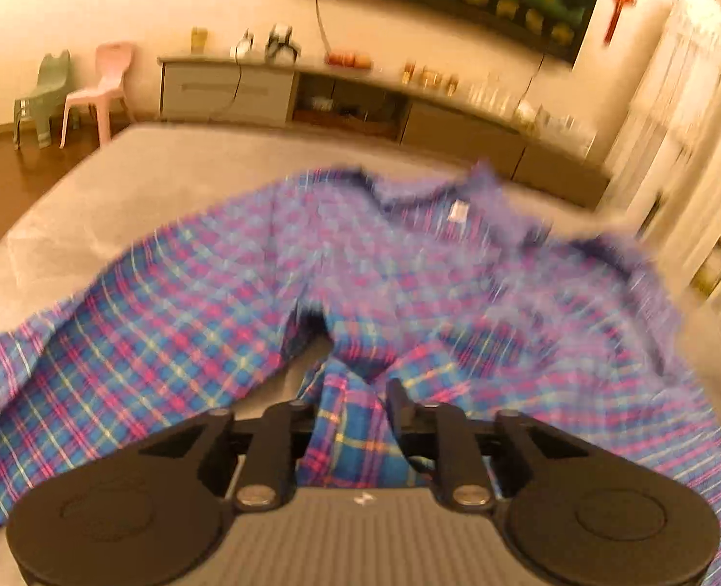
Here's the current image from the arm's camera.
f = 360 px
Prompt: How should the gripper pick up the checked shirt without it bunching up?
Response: Pinch it by both shoulder seams and lift slowly so the fabric hangs freely.

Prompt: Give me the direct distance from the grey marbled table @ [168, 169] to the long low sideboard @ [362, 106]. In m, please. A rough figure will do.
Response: Close to 1.4 m.

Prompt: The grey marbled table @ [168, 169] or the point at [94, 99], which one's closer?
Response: The closer one is the grey marbled table @ [168, 169].

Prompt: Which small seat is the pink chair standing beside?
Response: The pink chair is next to a green chair.

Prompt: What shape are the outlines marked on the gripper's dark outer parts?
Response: Round, like ovals

